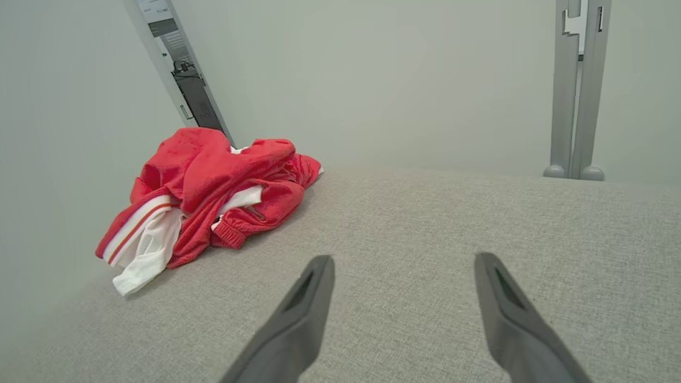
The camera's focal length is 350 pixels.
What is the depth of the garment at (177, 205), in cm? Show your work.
Real span ≈ 23.5 cm
Endpoints: (96, 251), (290, 143)
Apparent span = sqrt((290 - 96)^2 + (251 - 143)^2) = 222 px
Distance from the camera = focal length * real span / apparent span = 350 * 23.5 / 222 = 37.0 cm
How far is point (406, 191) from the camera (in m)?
0.42
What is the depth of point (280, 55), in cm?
86.5
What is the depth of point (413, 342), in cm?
23.0
